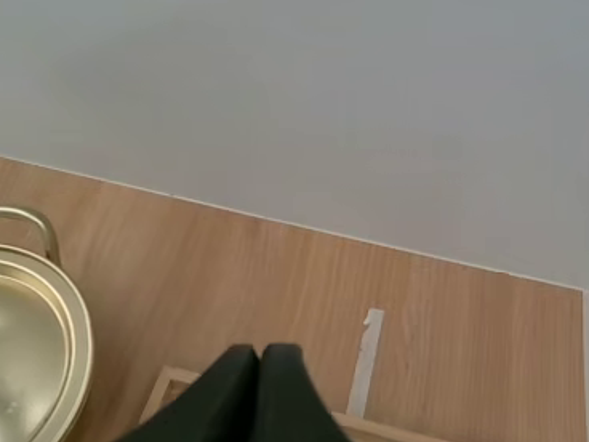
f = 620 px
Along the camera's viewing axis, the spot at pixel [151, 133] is 463 millimetres out.
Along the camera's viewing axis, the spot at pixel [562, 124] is 345 millimetres out.
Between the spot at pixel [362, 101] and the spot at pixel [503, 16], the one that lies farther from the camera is the spot at pixel [362, 101].
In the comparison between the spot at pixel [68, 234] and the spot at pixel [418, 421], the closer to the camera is the spot at pixel [418, 421].
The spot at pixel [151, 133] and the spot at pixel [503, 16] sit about 269 millimetres from each other.
